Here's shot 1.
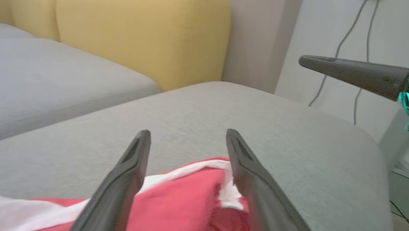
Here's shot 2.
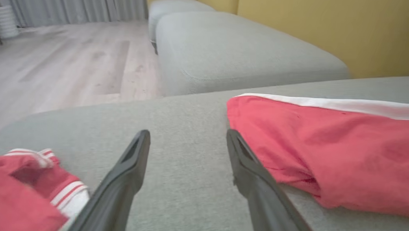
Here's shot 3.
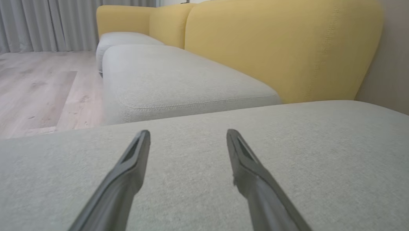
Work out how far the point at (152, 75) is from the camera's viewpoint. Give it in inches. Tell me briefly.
The camera is 24.5 inches from the point at (152, 75).

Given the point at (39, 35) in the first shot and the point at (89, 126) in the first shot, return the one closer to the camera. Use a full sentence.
Pretty sure it's the point at (89, 126) in the first shot.

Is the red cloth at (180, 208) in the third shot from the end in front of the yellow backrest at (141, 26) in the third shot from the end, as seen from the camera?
Yep

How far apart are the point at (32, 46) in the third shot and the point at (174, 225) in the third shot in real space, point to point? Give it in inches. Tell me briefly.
It comes to 144.2 inches.

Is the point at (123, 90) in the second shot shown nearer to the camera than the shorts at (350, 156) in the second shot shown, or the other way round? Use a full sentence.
The shorts at (350, 156) in the second shot shown is nearer.

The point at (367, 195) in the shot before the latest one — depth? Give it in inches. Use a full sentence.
The camera is 6.2 inches from the point at (367, 195) in the shot before the latest one.

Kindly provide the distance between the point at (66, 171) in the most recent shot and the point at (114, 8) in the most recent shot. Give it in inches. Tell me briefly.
Straight line: 110.1 inches.

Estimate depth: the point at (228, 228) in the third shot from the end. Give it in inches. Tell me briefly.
Somewhere near 6.2 inches.

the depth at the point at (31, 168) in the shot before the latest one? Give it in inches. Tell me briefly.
It's roughly 6.3 inches from the lens.

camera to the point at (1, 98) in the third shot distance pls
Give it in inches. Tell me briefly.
Maybe 45.2 inches.

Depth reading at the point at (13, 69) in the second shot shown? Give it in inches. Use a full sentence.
The camera is 53.4 inches from the point at (13, 69) in the second shot shown.

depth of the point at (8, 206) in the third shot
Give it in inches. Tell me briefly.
5.7 inches.

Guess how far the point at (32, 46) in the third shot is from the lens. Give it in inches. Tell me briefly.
Roughly 101.4 inches from the viewpoint.

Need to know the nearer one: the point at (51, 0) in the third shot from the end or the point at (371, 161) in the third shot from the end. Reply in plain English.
Should be the point at (371, 161) in the third shot from the end.

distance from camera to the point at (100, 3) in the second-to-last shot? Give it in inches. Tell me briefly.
It's 112.1 inches away.

